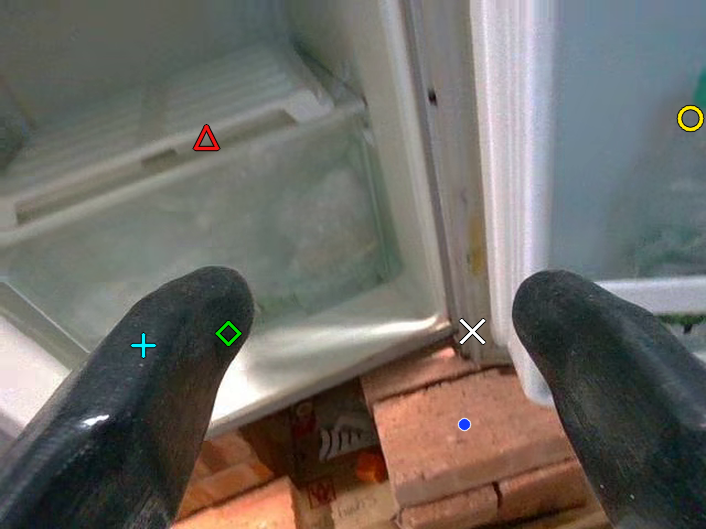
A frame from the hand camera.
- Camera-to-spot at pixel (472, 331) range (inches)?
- Close to 16.4 inches.
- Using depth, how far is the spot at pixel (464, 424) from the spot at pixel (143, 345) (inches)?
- My estimate is 17.3 inches.
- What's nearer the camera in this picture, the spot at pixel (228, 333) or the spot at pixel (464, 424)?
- That's the spot at pixel (228, 333).
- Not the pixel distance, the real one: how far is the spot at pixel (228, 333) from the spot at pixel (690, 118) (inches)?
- Around 10.7 inches.
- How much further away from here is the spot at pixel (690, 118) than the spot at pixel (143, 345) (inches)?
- The spot at pixel (690, 118) is 6.9 inches farther back.
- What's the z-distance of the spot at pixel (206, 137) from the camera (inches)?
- It's about 15.0 inches away.
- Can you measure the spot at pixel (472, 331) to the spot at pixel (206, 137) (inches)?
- Estimated: 11.6 inches.
